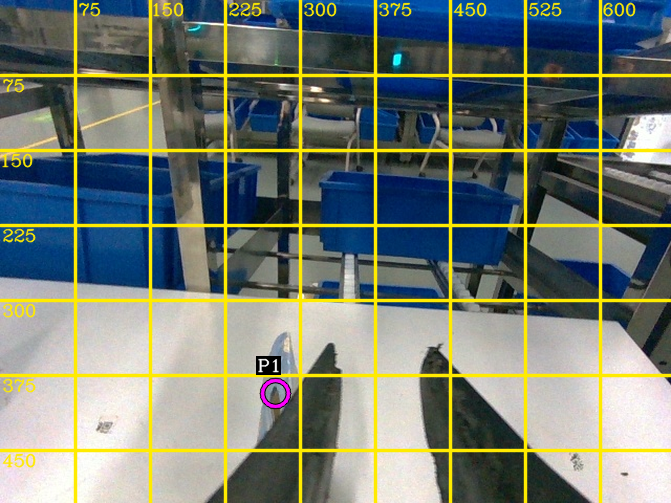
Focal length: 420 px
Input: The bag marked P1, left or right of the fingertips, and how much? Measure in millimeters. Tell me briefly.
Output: Roughly 58 mm left for the bag marked P1.
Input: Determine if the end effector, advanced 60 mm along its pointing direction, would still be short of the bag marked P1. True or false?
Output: true
